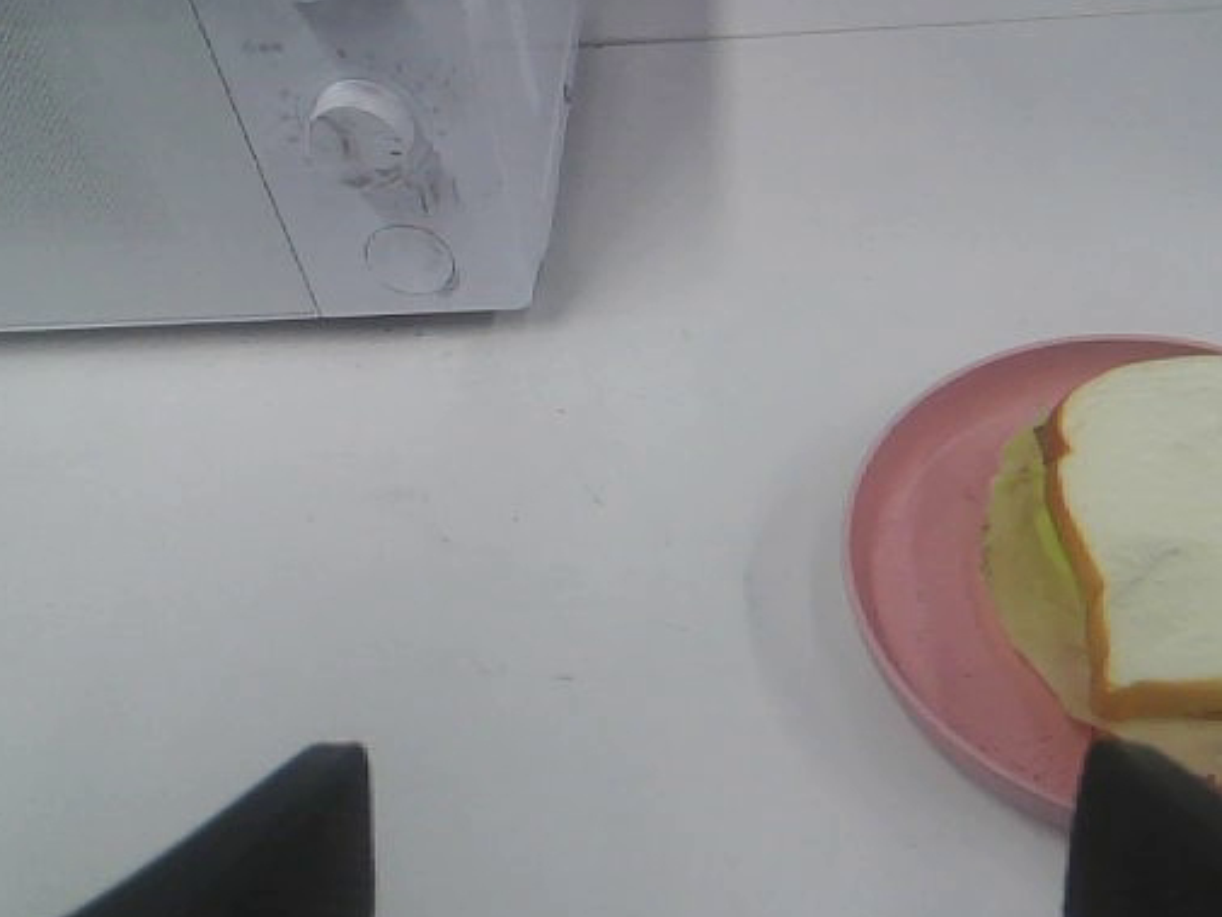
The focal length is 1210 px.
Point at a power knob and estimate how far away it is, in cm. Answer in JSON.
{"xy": [366, 139], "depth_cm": 43.7}
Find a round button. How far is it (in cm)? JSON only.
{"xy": [410, 260], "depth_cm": 49.9}
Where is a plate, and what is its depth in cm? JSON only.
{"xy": [947, 659], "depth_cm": 40.8}
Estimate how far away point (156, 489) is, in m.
0.489
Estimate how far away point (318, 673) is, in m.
0.428
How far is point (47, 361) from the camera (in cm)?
54.2
